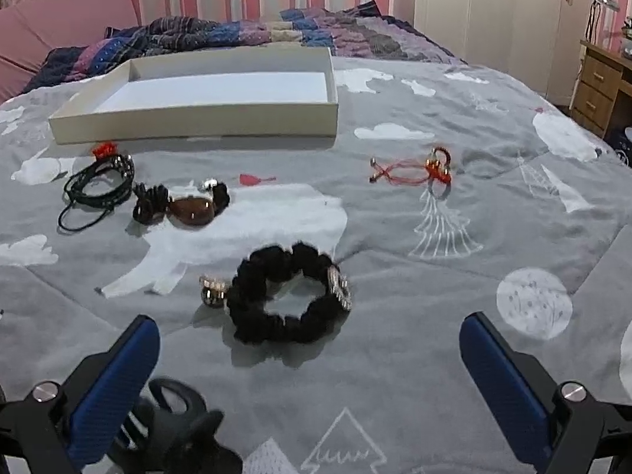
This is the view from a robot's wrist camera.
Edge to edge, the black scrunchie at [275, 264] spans 2.5 inches.
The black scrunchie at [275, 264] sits 7.7 inches from the camera.
